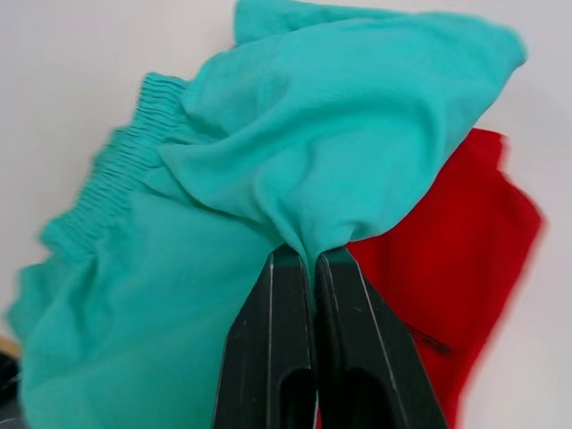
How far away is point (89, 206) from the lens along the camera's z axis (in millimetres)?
163

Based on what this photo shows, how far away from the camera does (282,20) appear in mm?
185

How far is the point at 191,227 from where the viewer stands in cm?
13.4

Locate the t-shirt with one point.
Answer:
(465, 241)

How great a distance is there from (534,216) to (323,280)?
13.2cm

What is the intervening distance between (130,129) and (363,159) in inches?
5.11

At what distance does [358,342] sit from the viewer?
61mm

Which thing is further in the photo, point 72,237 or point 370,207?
point 72,237

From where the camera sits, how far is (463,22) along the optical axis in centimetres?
14.3

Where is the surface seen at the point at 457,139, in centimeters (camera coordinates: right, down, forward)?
(6.4, -2.7, 13.0)

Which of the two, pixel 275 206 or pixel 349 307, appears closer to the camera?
pixel 349 307

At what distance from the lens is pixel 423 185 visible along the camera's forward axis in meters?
0.117

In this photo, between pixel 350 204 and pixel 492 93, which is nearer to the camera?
pixel 350 204

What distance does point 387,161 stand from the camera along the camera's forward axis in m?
0.111

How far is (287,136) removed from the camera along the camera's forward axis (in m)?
0.123

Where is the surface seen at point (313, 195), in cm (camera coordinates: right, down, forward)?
(0.7, -0.5, 9.7)

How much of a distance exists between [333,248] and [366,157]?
0.128 feet

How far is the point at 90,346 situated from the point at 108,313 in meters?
0.012
